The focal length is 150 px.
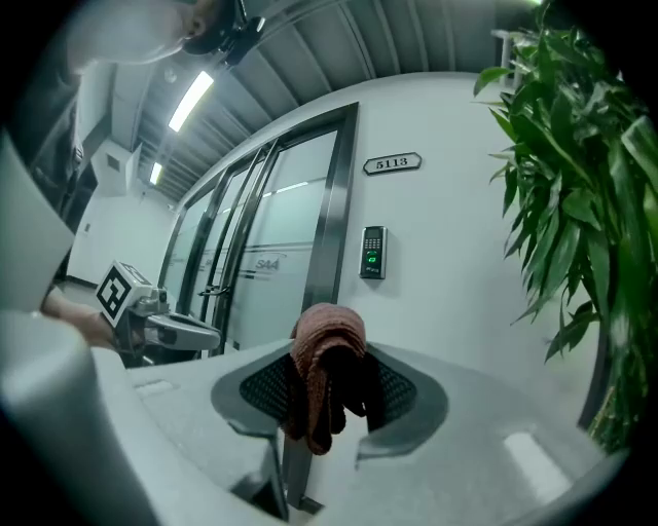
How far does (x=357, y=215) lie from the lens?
2.031ft

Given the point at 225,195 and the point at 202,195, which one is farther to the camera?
the point at 202,195

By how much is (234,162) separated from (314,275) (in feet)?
6.410

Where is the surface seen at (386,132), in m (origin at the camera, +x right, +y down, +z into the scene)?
(0.315, -0.743, 0.698)

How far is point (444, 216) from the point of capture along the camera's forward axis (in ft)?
1.511

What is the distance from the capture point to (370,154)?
2.272 feet

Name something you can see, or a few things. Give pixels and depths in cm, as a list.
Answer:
- reddish-brown cloth [325,353]: 6.8 cm
- plate [392,163]: 61.4 cm

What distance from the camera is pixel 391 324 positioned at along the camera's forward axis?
1.473 feet

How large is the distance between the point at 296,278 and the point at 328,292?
0.804 ft

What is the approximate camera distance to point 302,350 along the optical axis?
70mm

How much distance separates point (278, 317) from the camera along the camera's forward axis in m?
0.708

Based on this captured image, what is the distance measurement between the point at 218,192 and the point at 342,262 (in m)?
1.937

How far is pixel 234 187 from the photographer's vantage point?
148.1cm

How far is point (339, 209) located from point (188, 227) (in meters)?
2.989

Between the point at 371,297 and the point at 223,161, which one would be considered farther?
the point at 223,161

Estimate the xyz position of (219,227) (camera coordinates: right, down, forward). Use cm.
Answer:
(-109.9, -35.3, 133.4)

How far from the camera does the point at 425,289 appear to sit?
43.4 centimetres

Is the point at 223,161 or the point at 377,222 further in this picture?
the point at 223,161
